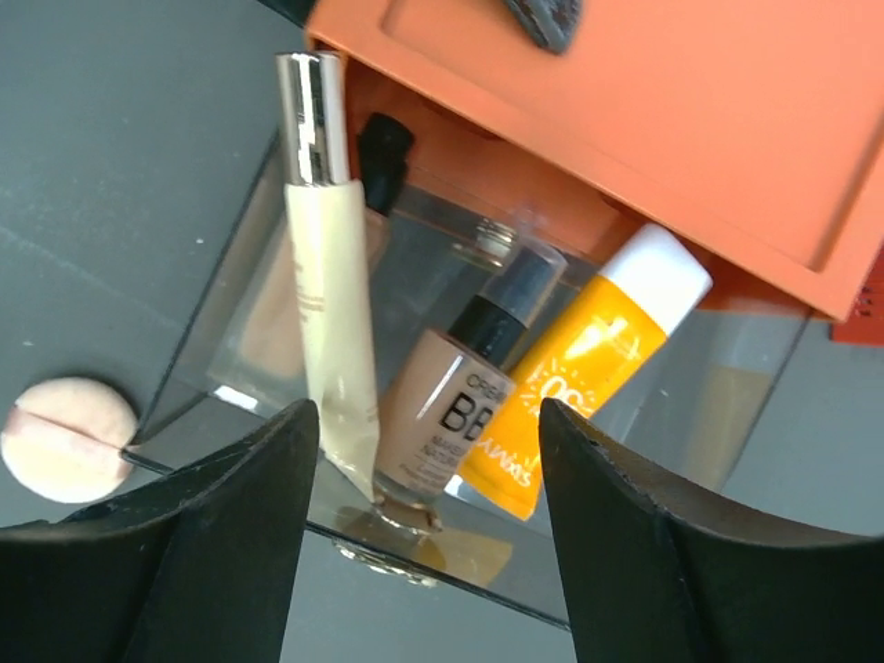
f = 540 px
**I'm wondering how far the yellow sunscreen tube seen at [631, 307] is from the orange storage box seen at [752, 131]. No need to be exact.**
7 cm

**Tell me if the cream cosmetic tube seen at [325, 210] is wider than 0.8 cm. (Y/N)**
Y

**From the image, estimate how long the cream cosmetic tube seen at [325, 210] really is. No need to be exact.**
11 cm

